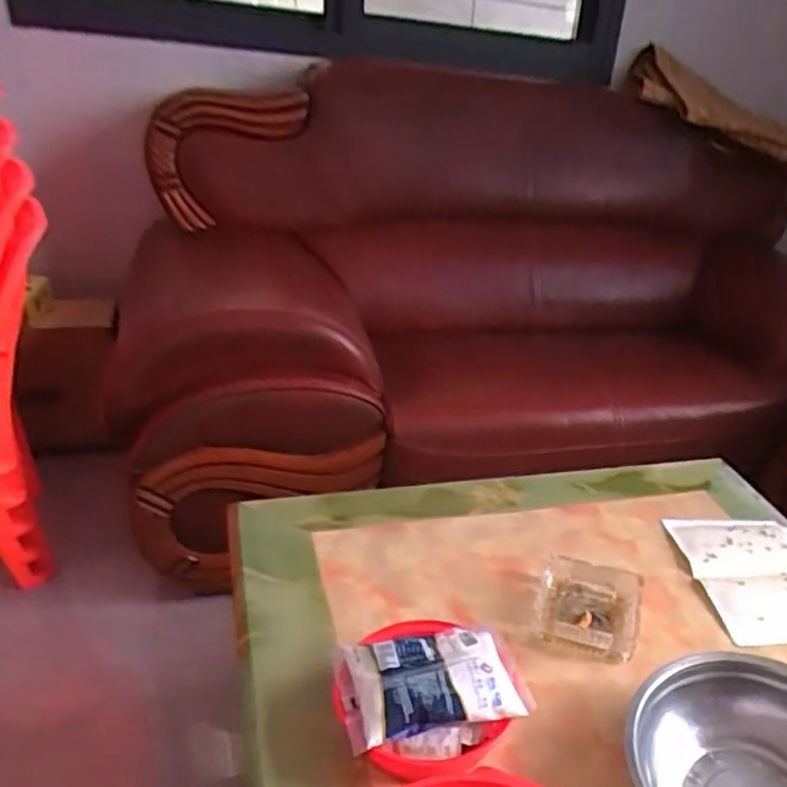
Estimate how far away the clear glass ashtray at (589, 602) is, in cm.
85.3
